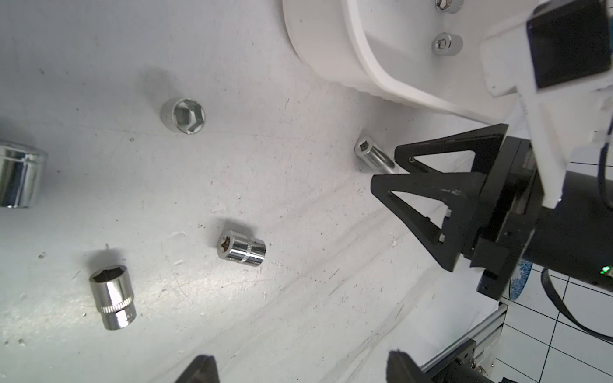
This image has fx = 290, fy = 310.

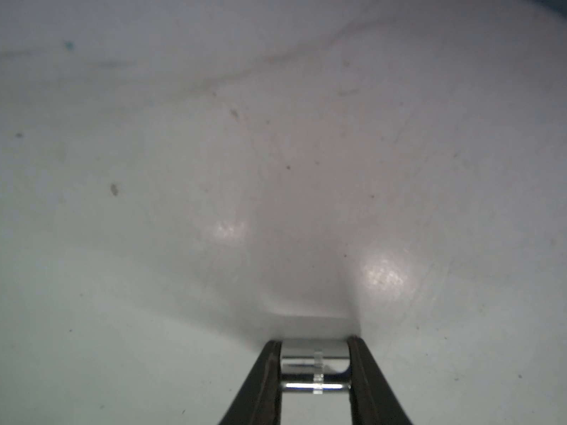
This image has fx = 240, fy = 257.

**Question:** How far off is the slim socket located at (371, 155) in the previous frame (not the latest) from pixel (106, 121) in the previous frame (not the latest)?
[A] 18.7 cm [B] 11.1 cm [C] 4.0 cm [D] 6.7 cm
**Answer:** A

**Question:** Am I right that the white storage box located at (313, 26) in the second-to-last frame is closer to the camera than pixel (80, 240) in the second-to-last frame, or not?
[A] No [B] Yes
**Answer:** A

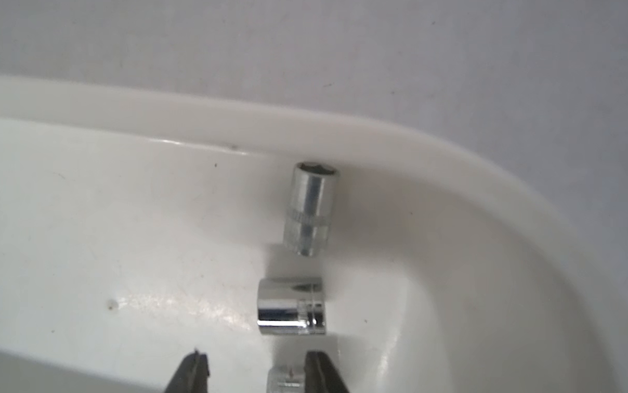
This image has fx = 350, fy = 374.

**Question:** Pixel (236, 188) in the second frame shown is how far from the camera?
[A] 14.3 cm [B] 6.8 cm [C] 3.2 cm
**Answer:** B

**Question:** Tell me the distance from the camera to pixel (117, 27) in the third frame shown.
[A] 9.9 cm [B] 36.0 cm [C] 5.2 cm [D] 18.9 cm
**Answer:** A

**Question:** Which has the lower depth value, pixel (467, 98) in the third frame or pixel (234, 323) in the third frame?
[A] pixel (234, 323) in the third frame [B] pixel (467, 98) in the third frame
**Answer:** B

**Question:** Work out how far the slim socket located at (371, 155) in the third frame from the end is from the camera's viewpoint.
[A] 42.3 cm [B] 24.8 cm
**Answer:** B

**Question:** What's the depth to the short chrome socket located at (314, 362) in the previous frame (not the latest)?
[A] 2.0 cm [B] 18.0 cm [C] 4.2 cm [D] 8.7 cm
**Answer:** D

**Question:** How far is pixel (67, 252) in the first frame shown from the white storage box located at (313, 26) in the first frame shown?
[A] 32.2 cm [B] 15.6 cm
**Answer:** B

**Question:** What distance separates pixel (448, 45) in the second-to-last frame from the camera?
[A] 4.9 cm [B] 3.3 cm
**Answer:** A

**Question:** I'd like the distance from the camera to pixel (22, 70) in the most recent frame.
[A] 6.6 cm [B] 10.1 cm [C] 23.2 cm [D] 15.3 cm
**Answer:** B

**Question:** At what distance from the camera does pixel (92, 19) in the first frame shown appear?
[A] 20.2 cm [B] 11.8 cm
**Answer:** B

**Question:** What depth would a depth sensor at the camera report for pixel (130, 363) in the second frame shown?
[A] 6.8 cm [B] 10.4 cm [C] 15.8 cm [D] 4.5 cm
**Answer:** B

